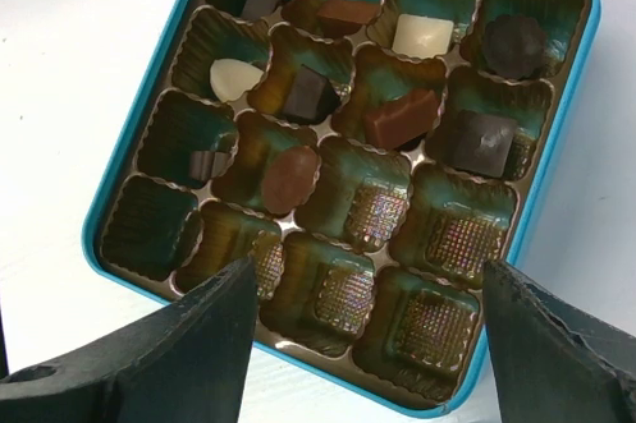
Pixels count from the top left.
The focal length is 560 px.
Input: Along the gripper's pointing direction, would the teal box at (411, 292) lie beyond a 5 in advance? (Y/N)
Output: N
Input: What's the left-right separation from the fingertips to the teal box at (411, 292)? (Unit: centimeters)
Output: 1.9 cm right
